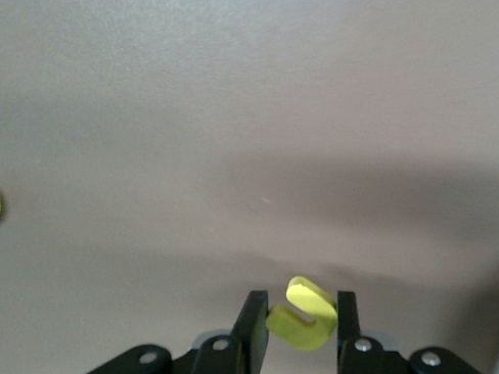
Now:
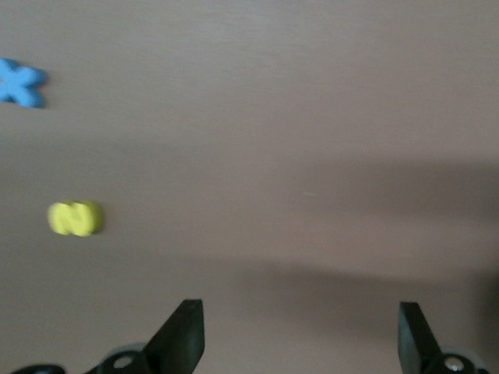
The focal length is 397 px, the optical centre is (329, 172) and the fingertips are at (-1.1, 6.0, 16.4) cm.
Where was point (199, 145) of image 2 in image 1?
[136, 129]
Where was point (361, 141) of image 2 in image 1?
[331, 144]
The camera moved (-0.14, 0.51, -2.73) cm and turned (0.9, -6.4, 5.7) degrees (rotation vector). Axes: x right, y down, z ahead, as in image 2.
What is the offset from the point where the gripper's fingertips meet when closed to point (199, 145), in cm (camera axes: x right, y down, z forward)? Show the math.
Match in image 1: (136, 129)
Lens distortion: small, but there's too little parallax to triangulate reliably
Estimated depth: about 22.3 cm
Right of the camera = (x - centre x) * depth / focal length = (199 - 329) * 22.3 / 397 = -7.3 cm
Down from the camera = (y - centre y) * depth / focal length = (145 - 172) * 22.3 / 397 = -1.5 cm
From the fingertips = (right, down, depth) - fingertips = (-7.3, -1.5, 22.3) - (-1.1, 6.0, 16.4) = (-6.2, -7.5, 5.9) cm
Between the fingers? no
